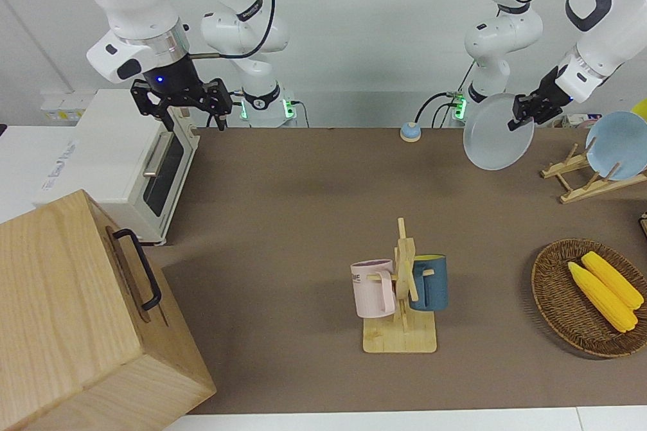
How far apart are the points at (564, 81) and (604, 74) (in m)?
0.083
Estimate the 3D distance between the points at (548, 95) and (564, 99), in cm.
3.2
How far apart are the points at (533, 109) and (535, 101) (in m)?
0.029
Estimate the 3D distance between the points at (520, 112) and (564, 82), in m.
0.137
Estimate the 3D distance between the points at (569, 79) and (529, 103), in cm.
13.2
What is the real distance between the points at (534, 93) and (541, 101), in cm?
2.1
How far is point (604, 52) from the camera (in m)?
0.695
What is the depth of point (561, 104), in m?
0.805
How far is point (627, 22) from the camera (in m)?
0.651
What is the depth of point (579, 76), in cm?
72.3
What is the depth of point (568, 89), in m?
0.720
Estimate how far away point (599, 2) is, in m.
0.679
